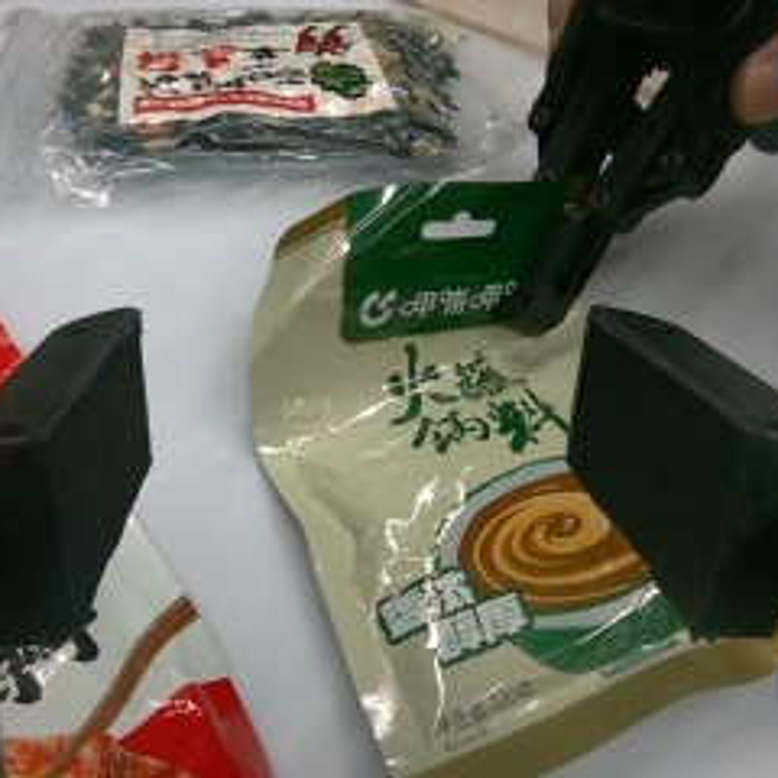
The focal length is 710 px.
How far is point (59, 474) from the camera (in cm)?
7.8
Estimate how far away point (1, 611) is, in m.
0.081
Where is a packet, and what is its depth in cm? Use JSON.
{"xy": [517, 640], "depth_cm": 16.3}
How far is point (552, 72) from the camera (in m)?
0.231
